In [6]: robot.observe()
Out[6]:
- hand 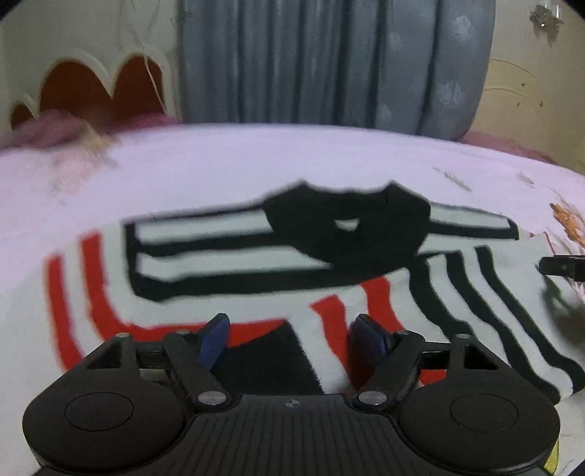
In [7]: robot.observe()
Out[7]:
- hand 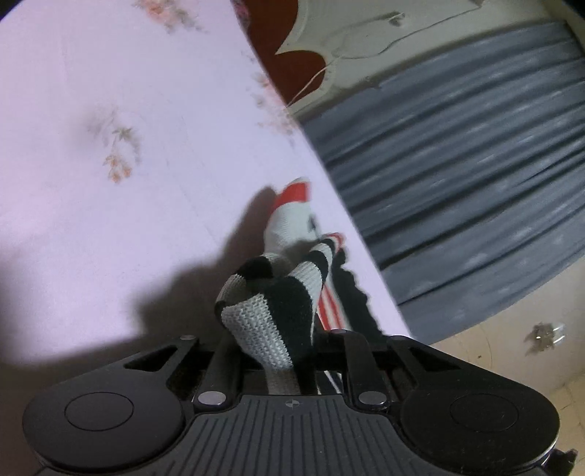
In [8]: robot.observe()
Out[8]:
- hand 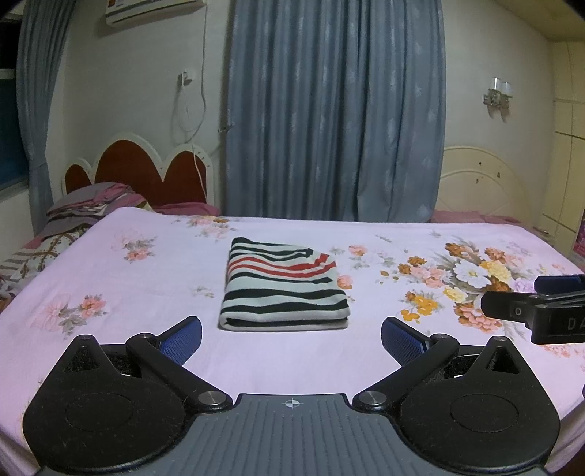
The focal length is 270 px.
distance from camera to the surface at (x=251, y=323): 479 millimeters
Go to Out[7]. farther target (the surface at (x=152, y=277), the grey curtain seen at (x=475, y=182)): The grey curtain seen at (x=475, y=182)
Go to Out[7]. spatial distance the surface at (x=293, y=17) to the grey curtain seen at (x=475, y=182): 1457 millimeters
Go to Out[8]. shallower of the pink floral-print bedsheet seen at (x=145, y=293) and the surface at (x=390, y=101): The pink floral-print bedsheet seen at (x=145, y=293)
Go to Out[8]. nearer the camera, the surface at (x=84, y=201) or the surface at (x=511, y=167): The surface at (x=84, y=201)
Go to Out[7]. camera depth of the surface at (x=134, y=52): 149 millimeters
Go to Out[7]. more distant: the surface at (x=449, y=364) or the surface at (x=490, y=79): The surface at (x=490, y=79)
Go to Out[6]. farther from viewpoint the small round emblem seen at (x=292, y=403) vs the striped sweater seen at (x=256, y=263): The striped sweater
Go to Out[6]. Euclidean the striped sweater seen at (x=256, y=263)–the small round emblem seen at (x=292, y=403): 125 millimeters
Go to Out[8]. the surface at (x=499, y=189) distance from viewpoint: 2037 millimeters
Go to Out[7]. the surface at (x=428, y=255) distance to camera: 1424 millimeters
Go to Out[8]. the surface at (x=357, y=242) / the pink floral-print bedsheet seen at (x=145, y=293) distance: 634 millimeters
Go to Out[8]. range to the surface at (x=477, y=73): 1603 millimeters
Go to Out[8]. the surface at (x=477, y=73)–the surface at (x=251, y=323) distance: 2634 millimeters
